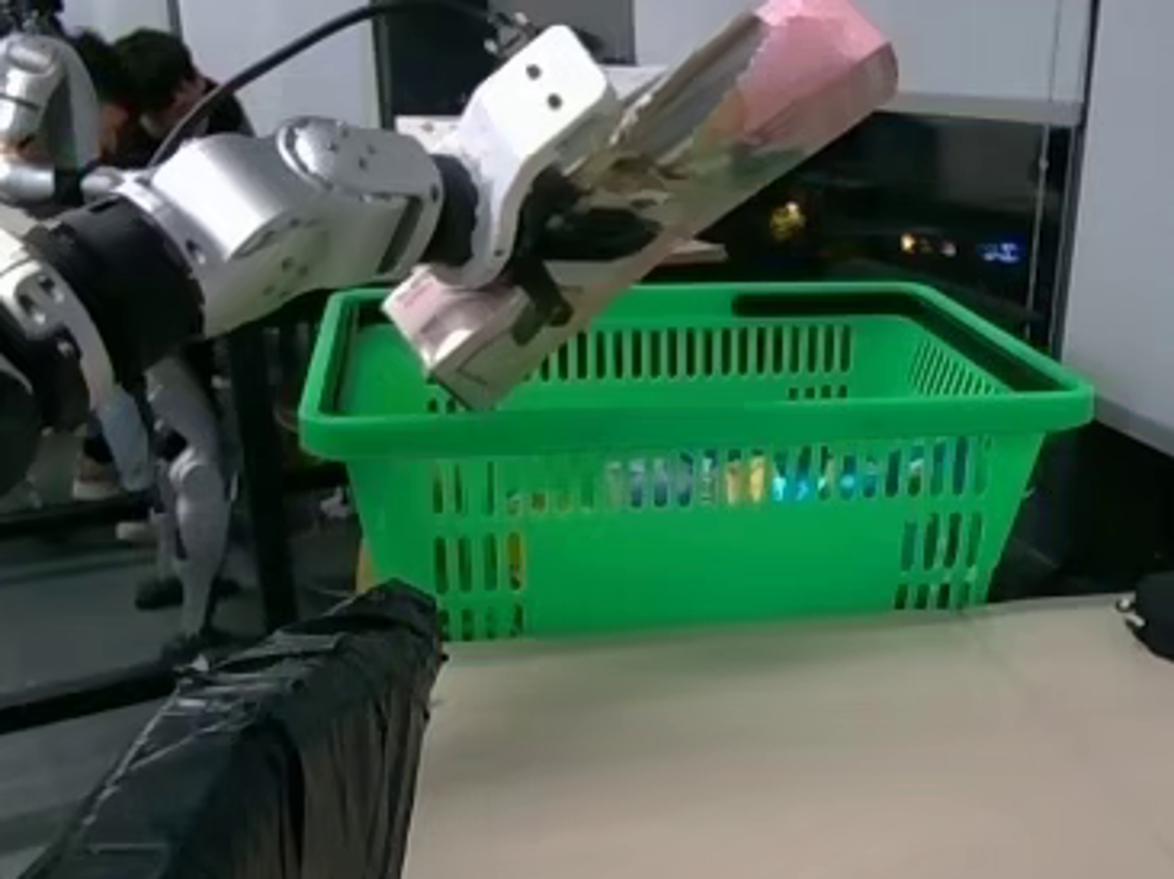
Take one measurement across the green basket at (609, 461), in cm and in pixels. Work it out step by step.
Real span: about 34.4 cm
Edges: (348, 466), (1038, 454)
Span in the image = sqrt((1038 - 348)^2 + (466 - 454)^2) = 690 px
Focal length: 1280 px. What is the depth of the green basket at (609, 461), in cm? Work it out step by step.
Depth = focal length * real span / span in the image = 1280 * 34.4 / 690 = 63.8 cm
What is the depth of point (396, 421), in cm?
56.0
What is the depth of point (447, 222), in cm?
49.6
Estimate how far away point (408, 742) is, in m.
0.095
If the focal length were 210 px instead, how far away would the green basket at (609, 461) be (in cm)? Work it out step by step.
Depth = focal length * real span / span in the image = 210 * 34.4 / 690 = 10.5 cm
